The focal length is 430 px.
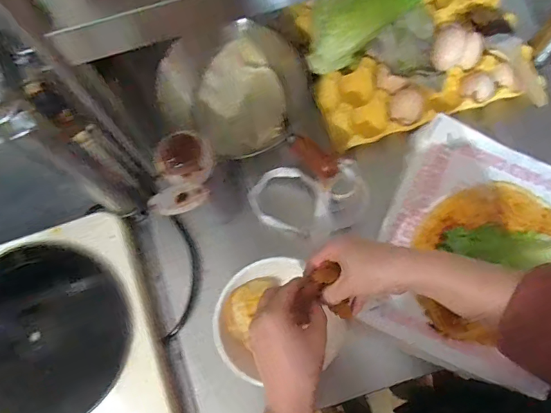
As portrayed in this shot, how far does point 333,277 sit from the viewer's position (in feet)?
1.326

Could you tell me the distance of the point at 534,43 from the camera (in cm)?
59.6

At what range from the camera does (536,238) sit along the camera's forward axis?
0.510 m

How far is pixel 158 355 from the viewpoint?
0.501 meters

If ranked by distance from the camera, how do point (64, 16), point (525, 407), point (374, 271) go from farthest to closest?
1. point (64, 16)
2. point (525, 407)
3. point (374, 271)

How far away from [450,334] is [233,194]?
0.340 meters

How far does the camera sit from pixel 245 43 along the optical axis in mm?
600

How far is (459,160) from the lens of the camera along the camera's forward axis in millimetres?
559

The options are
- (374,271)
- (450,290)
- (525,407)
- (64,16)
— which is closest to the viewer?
(450,290)

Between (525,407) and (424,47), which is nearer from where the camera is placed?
(525,407)

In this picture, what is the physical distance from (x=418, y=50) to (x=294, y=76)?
15.9 centimetres

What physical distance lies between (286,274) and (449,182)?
0.244m

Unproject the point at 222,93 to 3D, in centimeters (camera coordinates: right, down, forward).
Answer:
(-6.8, -14.8, 61.1)

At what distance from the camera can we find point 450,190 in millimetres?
546

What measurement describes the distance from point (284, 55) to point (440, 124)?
0.220 meters

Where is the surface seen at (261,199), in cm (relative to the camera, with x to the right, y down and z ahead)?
(-1.6, -0.7, 57.1)

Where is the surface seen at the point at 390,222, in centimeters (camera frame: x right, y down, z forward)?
(14.9, 2.1, 54.2)

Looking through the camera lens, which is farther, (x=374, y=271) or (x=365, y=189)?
(x=365, y=189)

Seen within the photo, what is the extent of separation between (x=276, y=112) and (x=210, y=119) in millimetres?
89

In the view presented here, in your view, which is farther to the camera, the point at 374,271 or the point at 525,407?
the point at 525,407

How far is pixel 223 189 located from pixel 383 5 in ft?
1.002

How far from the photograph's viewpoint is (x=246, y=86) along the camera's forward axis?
60.3 cm

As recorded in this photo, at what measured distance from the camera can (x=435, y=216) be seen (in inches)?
21.01
